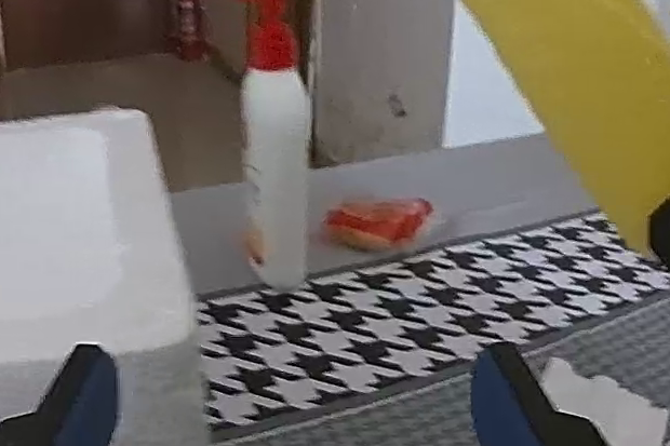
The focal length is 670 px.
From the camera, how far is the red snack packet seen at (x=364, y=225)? ~49.2 cm
